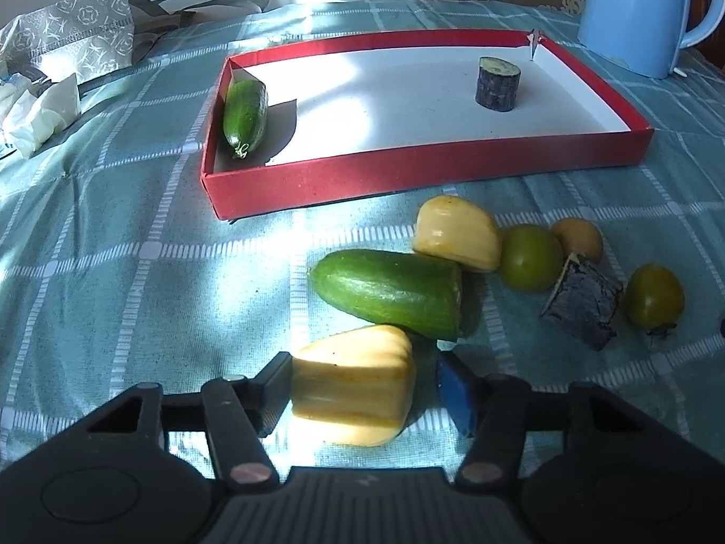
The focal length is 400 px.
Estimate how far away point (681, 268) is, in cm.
19.6
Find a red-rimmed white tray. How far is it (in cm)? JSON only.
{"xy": [378, 112], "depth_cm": 28.6}
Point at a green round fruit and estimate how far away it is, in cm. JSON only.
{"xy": [531, 253], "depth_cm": 16.7}
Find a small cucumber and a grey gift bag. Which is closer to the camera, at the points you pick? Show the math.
Small cucumber: at (413, 292), depth ~ 15.7 cm
Grey gift bag: at (104, 31), depth ~ 35.5 cm
Comparison: 15.7 < 35.5
Closer: small cucumber
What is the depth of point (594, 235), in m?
0.181
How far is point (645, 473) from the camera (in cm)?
5.0
